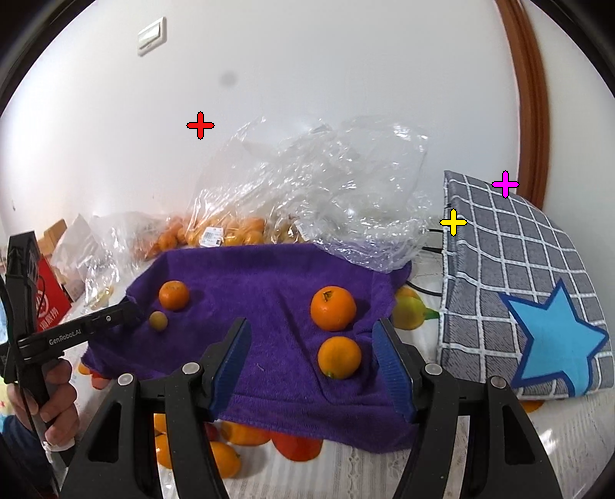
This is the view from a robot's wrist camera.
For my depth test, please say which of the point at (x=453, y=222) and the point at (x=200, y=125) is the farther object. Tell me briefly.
The point at (x=200, y=125) is further away.
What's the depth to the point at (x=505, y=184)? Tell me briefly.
I'd say 37.6 centimeters.
